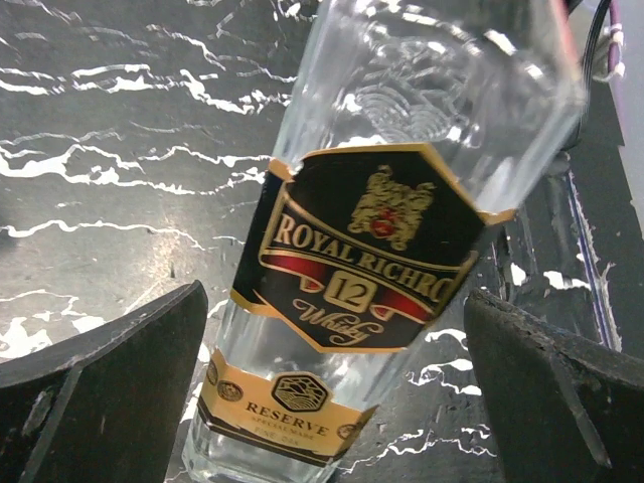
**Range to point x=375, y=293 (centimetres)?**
12 cm

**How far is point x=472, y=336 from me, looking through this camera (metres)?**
0.14 m

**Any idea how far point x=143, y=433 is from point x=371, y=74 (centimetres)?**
10 cm

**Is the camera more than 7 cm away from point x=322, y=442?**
yes

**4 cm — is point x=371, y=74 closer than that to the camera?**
no

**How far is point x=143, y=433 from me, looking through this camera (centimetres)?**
11 cm

